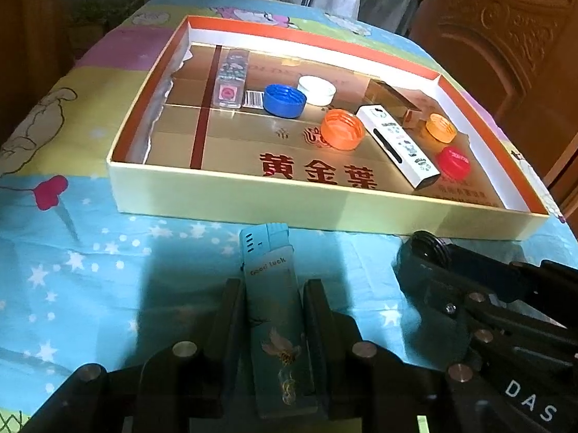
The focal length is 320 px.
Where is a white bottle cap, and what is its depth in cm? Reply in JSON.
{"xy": [318, 90], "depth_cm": 23.4}
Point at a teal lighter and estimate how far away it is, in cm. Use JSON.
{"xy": [283, 387], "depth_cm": 10.0}
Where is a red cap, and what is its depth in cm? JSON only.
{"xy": [450, 160], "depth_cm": 22.5}
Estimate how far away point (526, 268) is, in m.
0.130
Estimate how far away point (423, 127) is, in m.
0.266
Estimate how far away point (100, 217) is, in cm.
13.7
